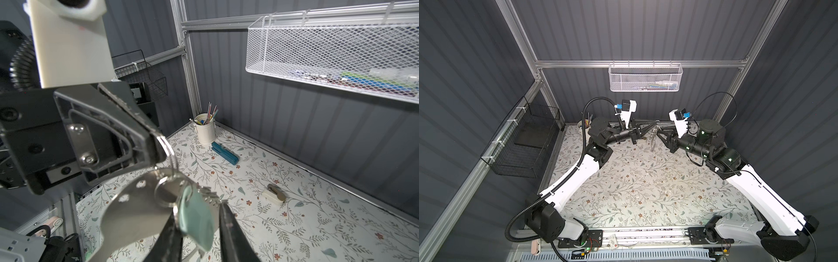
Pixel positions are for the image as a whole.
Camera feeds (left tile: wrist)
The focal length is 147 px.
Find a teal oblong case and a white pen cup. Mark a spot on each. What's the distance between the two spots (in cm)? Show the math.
Teal oblong case: pixel (225, 153), depth ≈ 64.2 cm
White pen cup: pixel (205, 134), depth ≈ 70.5 cm
Offset across the image ≈ 11.5 cm
Depth offset = 70.5 − 64.2 = 6.3 cm
Straight-line distance = √(offset across the image² + depth offset²) = √(11.5² + 6.3²) = 13.1 cm
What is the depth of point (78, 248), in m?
0.468
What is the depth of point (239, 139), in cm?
73.4
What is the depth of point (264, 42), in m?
0.368
